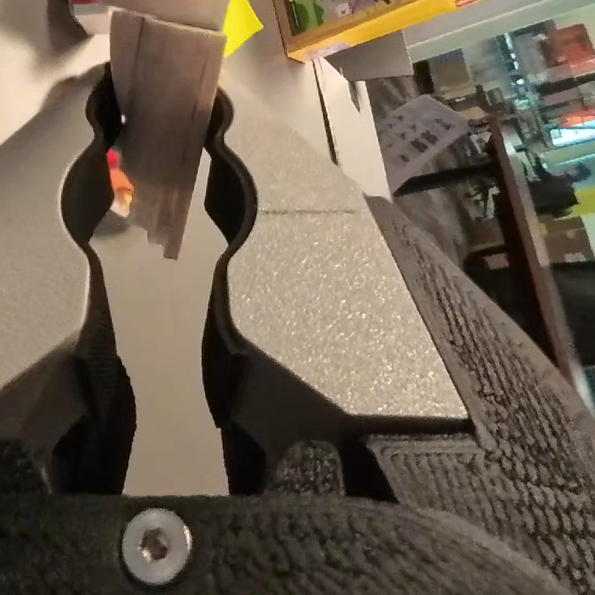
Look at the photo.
1. Is point (524, 9) nearer the camera than point (508, 462) is?
No.
2. Let me know how far beyond point (308, 289) point (530, 290) sits along the viewing direction.
97.3 inches.
3. Determine the distance from point (335, 315) to point (508, 462).
0.9 inches.
4. Work out how far point (323, 312) is from point (355, 396).
0.5 inches.
5. I want to know how far point (335, 315) is from the camera.
3.2 inches.
6. i need the depth for point (355, 396)
2.9 inches.
7. How far back from the lens is point (323, 312)?
3.2 inches.
